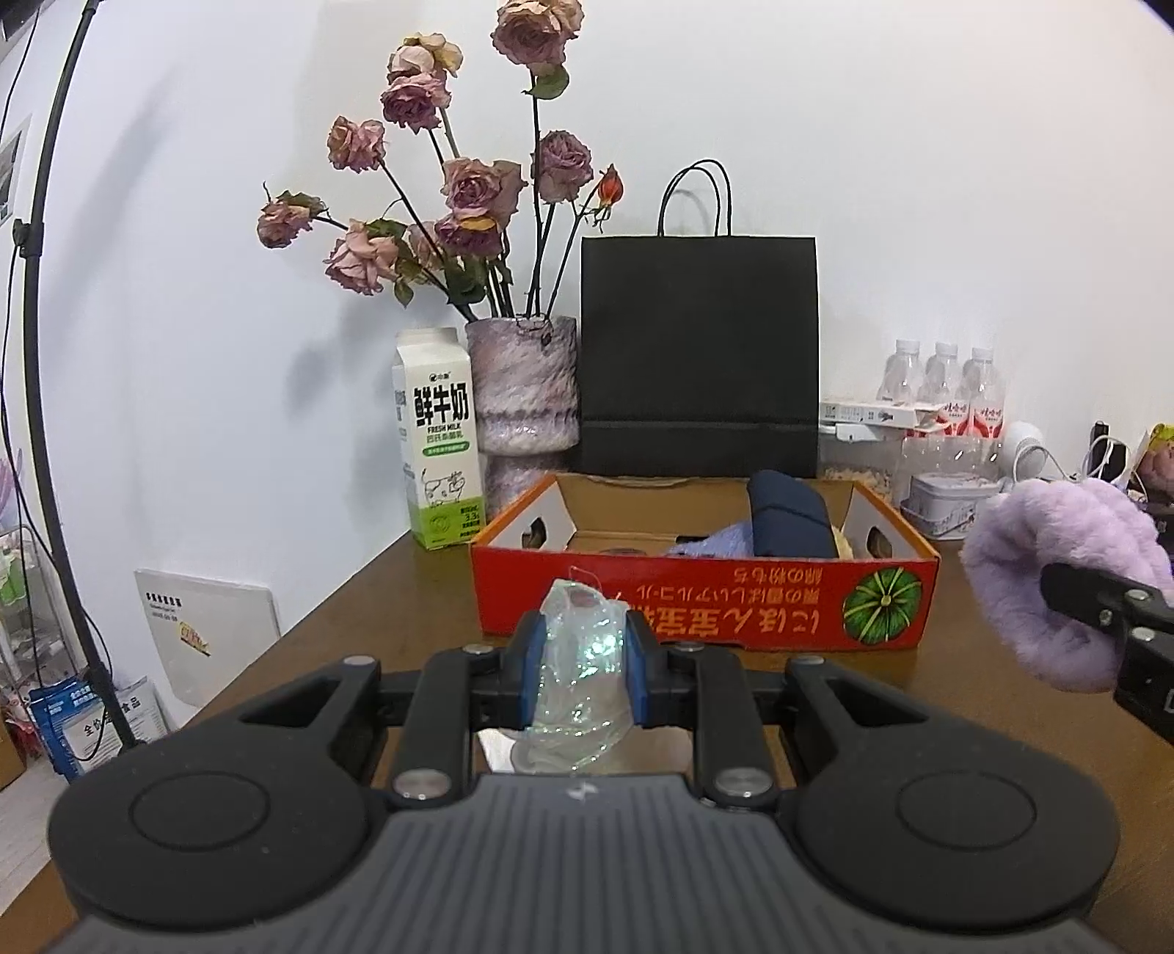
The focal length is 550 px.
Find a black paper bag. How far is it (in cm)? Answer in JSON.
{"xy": [698, 349], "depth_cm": 54.8}
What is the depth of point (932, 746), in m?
0.059
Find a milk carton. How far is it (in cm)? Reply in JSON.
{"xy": [430, 372], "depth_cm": 53.8}
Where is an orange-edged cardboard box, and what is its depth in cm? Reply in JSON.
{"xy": [601, 531], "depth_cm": 59.2}
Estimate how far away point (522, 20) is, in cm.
30.4
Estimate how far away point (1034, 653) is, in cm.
14.4
